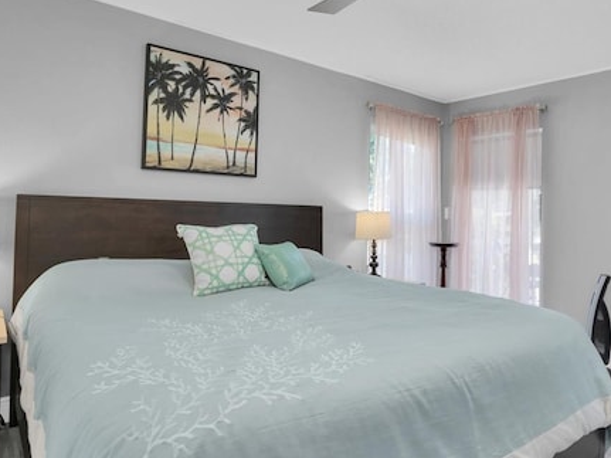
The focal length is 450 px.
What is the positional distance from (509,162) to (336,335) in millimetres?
3318

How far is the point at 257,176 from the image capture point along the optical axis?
139 inches

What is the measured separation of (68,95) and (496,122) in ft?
11.8

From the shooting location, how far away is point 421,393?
1.21m

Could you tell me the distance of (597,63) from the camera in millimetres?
3416

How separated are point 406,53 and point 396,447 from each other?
3.05 m

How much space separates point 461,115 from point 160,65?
303 centimetres

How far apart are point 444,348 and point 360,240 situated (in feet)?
8.73

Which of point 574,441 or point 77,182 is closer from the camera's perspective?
point 574,441

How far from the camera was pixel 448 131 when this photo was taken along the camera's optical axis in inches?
189

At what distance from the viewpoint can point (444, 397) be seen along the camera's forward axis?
1249mm

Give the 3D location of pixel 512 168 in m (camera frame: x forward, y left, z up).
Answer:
(4.11, -1.97, 0.58)

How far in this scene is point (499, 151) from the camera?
426 cm

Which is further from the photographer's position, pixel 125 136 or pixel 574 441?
pixel 125 136

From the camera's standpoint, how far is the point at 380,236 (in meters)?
3.81

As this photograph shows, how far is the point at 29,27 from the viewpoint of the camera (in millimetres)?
2708

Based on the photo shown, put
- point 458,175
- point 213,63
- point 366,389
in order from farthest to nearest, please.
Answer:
point 458,175 > point 213,63 > point 366,389

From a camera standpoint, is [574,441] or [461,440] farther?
[574,441]

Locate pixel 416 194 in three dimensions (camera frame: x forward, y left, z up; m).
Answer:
(4.54, -1.14, 0.35)

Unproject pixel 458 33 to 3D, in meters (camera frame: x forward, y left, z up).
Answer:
(3.00, -1.06, 1.35)

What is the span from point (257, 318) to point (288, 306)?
238mm

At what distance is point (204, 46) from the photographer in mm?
3252

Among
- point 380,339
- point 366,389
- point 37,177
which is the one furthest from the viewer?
point 37,177
